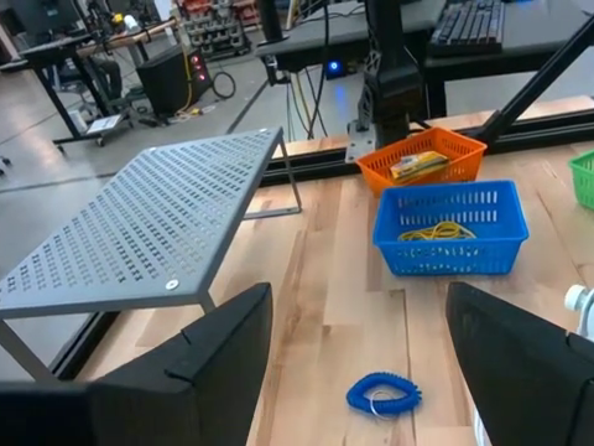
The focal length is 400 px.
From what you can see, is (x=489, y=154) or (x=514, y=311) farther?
(x=489, y=154)

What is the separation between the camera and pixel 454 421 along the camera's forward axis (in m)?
0.301

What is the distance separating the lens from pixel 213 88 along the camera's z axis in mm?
4591

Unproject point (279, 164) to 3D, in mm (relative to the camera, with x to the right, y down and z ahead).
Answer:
(-31, -107, 737)

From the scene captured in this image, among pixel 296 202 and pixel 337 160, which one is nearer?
pixel 296 202

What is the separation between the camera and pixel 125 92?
4447 mm

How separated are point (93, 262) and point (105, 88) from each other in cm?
449.5

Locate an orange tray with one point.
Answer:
(422, 156)

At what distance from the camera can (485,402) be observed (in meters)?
0.084

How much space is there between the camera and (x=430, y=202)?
0.489m

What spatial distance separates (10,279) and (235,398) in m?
0.394

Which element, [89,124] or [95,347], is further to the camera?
[89,124]

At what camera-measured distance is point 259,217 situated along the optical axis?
0.632 m

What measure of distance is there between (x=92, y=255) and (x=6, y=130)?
576.9cm

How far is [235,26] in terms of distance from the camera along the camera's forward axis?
5.191 metres

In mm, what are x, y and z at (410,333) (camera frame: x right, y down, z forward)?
(110, 107, 379)

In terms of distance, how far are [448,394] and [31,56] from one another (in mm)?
4354

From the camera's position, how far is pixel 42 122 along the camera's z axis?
17.548 ft
